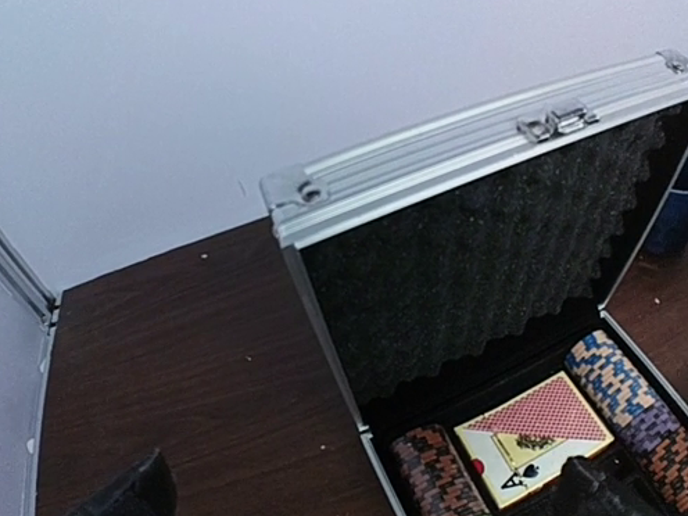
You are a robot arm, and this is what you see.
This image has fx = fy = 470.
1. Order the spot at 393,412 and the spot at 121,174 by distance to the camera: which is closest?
The spot at 393,412
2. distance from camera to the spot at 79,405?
39.2cm
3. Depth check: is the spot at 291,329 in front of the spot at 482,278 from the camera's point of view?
No
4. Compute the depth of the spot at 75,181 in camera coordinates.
45.2cm
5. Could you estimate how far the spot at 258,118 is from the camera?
47.0cm
